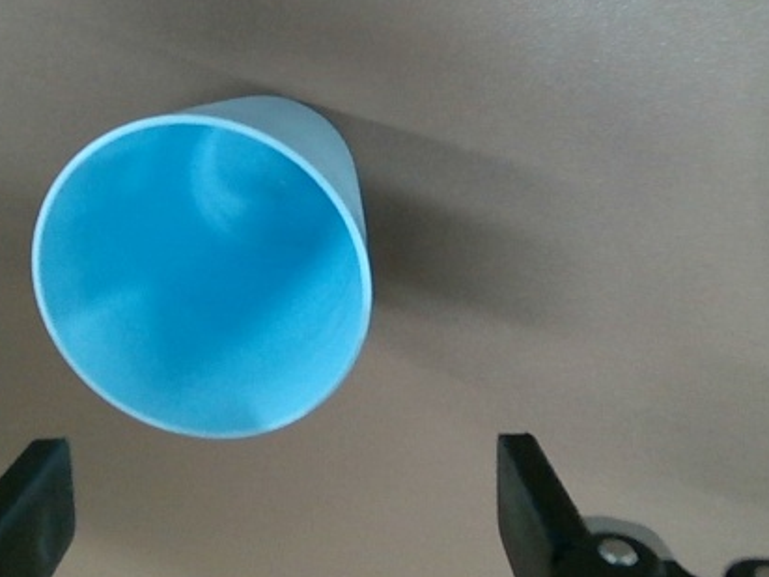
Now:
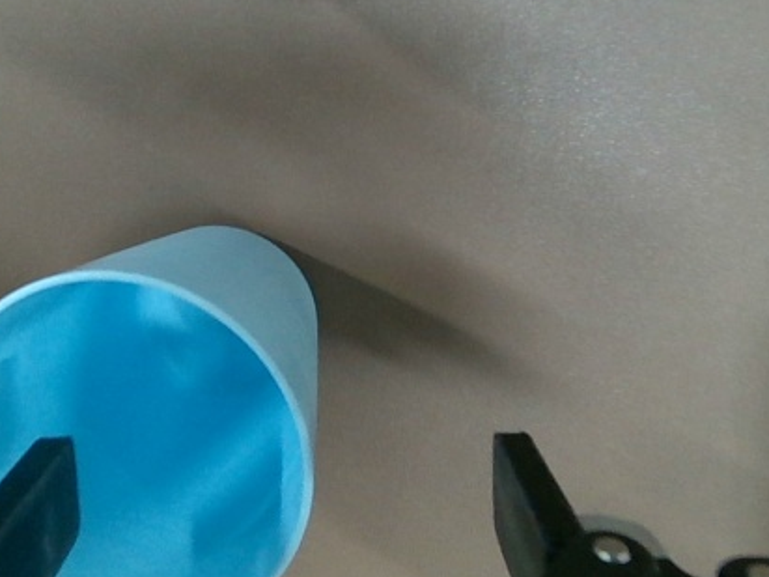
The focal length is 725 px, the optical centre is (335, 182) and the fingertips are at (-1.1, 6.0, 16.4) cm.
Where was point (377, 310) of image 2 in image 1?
[412, 153]
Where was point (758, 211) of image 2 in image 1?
out of view
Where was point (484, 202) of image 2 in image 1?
[494, 32]
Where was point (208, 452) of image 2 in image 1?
[279, 299]
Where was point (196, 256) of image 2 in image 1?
[238, 110]
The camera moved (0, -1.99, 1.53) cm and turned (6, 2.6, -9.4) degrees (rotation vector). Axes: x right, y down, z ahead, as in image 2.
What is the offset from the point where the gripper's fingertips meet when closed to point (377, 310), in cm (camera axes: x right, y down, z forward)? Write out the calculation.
Same point in image 1: (412, 153)
Lens distortion: small
With the camera's turn undone = (412, 153) rotated by (-6, -2.6, 9.4) degrees = (377, 239)
Parallax in y = 239 - 310 = -71 px
Pixels from centre = 239 - 182 = 57 px
Depth = (focal length * move down - pixels from centre * move ahead) / parallax = (725 * (-1.99) - 57 * 1.53) / (-71) = (-1442.75 - 87.21) / (-71) = -1529.96 / (-71) = 21.5 cm
Right of the camera = (x - centre x) * depth / focal length = (377 - 335) * 21.5 / 725 = 1.2 cm
Down from the camera = (y - centre y) * depth / focal length = (310 - 182) * 21.5 / 725 = 3.8 cm
From the fingertips = (right, down, depth) - fingertips = (1.2, 3.8, 21.5) - (-1.1, 6.0, 16.4) = (2.3, -2.2, 5.1) cm
If I closed now, would that point be between the fingertips? no
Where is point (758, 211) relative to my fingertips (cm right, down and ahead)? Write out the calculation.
Same point in image 1: out of view, so can't triangulate
Depth by eye: about 19.4 cm
Right of the camera: about 11.5 cm
Down from the camera: about 0.8 cm
From the fingertips = (right, down, depth) - fingertips = (11.5, 0.8, 19.4) - (-1.1, 6.0, 16.4) = (12.6, -5.2, 3.0) cm
If I closed now, would that point be between the fingertips? no
